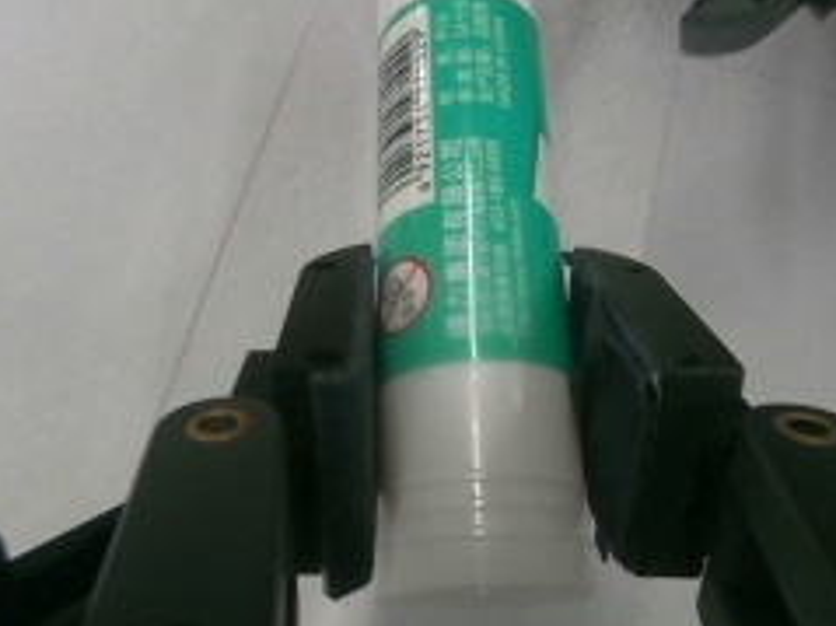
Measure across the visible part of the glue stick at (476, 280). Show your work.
True span: about 2.3 cm
Edges: (380, 283), (562, 279)
Span in pixels = sqrt((562 - 380)^2 + (283 - 279)^2) = 182 px
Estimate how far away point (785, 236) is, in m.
0.182
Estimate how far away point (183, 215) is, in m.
0.168
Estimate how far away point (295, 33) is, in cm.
18.6
